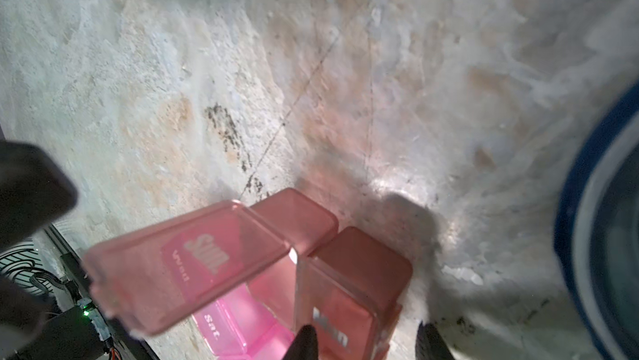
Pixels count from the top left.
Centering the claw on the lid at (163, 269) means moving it 5.3 cm left and 3.0 cm up.
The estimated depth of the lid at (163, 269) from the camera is 8.0 cm.
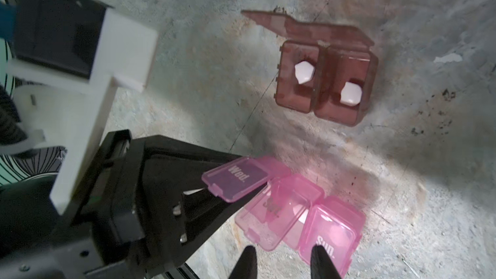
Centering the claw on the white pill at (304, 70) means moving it 1.7 cm right and 5.6 cm up.
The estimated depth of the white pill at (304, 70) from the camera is 14.9 cm.
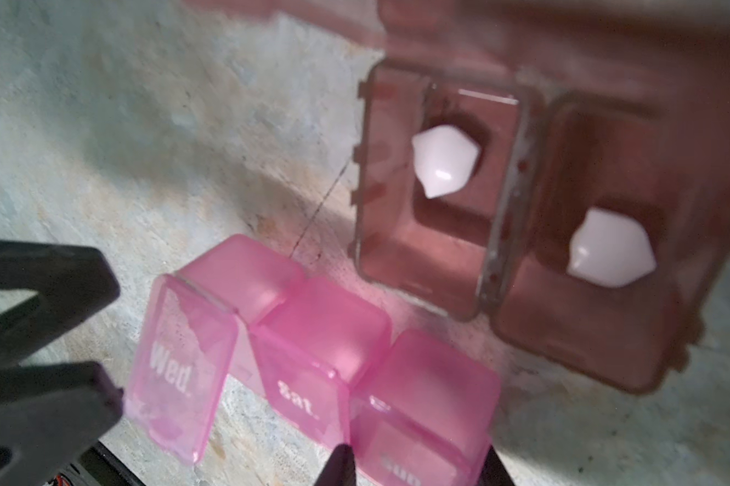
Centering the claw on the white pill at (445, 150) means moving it 0.8 cm right and 7.2 cm up.
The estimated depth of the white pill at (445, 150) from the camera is 7.5 cm.
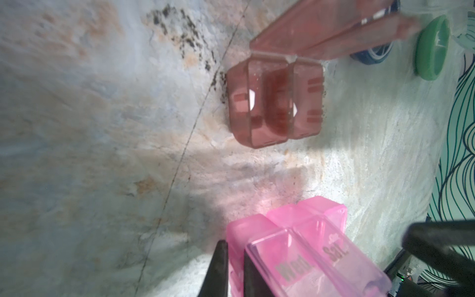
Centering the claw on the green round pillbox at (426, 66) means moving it 25.4 cm right and 8.2 cm up.
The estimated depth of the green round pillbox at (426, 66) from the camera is 22.0 cm.
